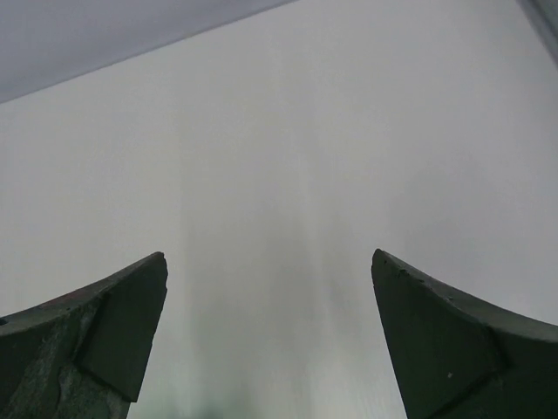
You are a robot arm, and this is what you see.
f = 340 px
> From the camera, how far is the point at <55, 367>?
about 0.072 m
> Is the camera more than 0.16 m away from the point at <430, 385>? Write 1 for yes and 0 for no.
0
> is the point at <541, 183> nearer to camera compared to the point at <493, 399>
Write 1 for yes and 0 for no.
0
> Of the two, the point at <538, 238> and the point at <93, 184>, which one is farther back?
the point at <93, 184>
